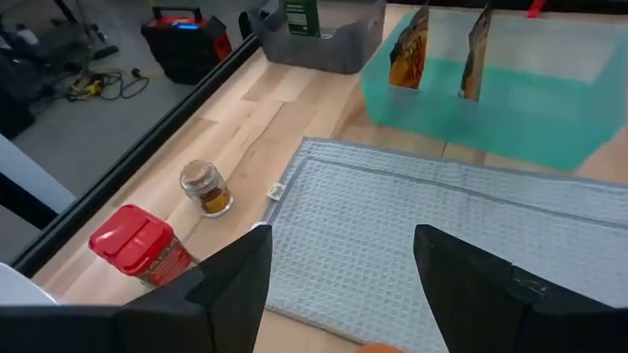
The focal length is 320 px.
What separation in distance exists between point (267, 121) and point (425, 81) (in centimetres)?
23.1

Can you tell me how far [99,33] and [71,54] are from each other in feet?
0.973

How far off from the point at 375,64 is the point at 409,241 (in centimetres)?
21.2

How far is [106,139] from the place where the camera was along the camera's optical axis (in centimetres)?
190.8

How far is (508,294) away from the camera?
0.061 metres

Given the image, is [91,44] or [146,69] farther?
[91,44]

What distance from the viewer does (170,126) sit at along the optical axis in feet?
1.529

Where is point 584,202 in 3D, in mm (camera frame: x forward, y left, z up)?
(304, -258, -25)

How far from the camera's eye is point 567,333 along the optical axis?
4.9cm

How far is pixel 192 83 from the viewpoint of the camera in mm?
2126

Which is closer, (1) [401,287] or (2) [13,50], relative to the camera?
(1) [401,287]

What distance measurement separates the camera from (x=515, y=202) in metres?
0.315

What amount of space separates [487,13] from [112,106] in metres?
2.373

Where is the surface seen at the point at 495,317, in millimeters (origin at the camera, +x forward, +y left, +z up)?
(65, -37, -29)

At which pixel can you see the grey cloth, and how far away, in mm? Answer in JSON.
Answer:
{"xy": [382, 223], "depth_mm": 321}

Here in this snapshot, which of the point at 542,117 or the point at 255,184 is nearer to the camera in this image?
the point at 542,117

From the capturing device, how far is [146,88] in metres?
2.218

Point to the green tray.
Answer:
(512, 108)

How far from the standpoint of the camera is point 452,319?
0.267 feet
